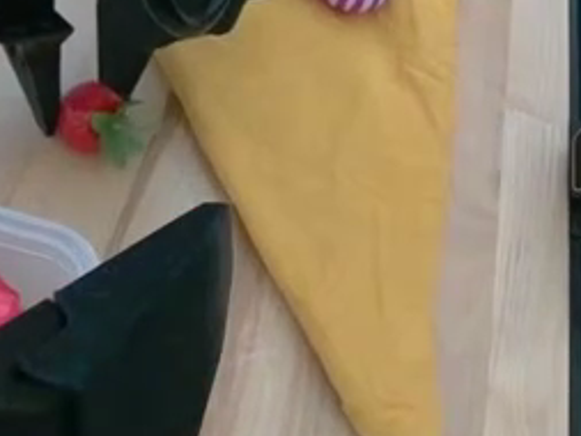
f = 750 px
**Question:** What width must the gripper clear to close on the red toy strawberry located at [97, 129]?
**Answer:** The estimated width of the red toy strawberry located at [97, 129] is 30 millimetres.

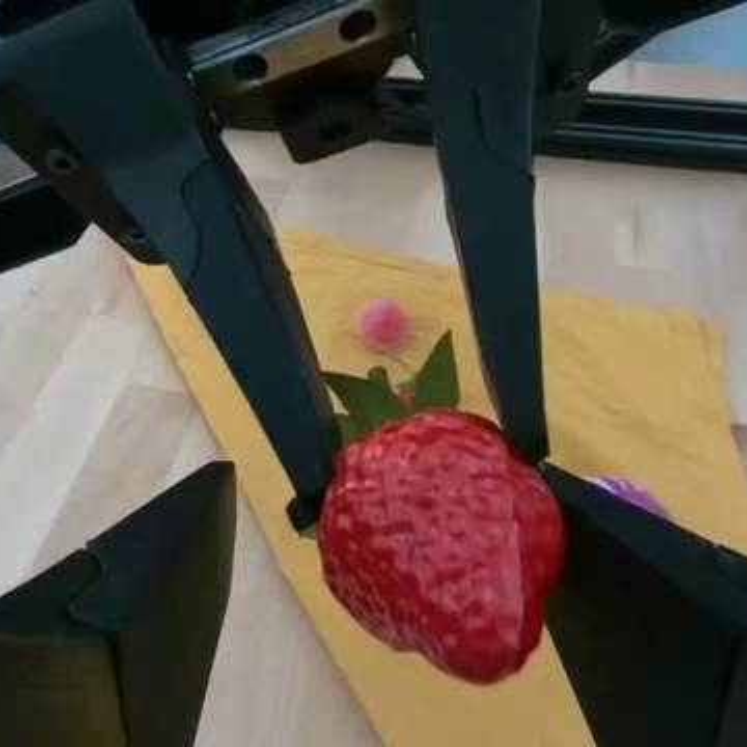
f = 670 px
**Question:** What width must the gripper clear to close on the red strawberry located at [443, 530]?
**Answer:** The estimated width of the red strawberry located at [443, 530] is 29 millimetres.

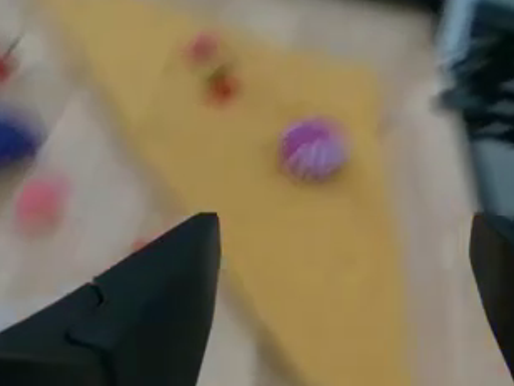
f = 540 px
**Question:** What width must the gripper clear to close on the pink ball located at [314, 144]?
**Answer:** The estimated width of the pink ball located at [314, 144] is 53 millimetres.

